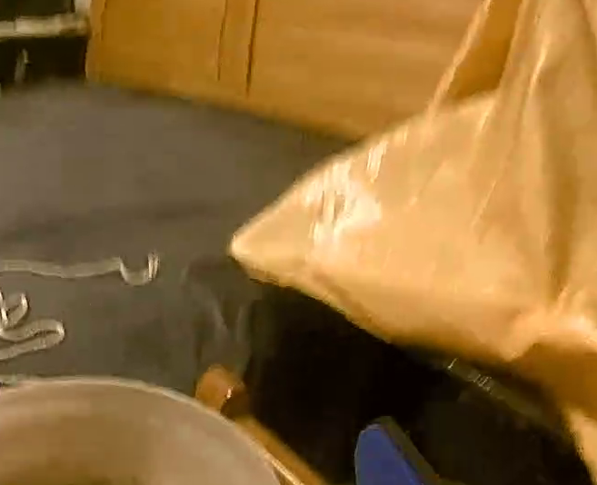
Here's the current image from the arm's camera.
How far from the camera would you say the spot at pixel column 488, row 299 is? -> Close to 334 millimeters.
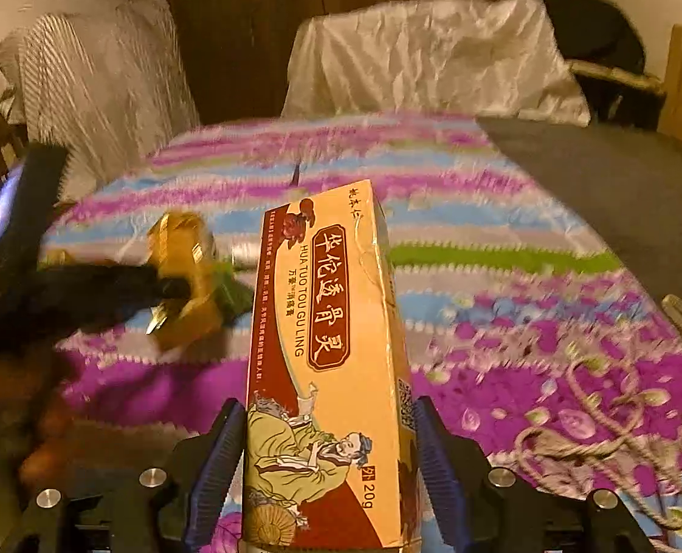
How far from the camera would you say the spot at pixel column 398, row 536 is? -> Close to 79 millimeters.
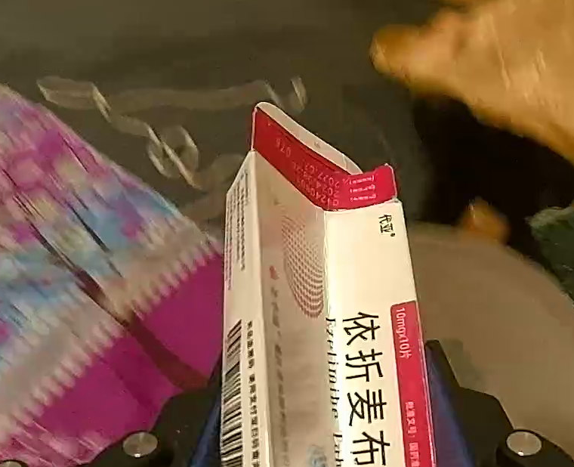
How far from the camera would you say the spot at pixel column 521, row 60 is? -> Close to 416 millimeters.
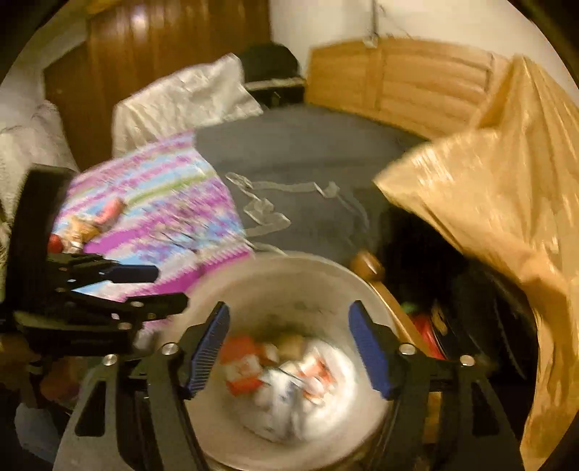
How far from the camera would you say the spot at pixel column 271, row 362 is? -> Close to 329 millimeters.
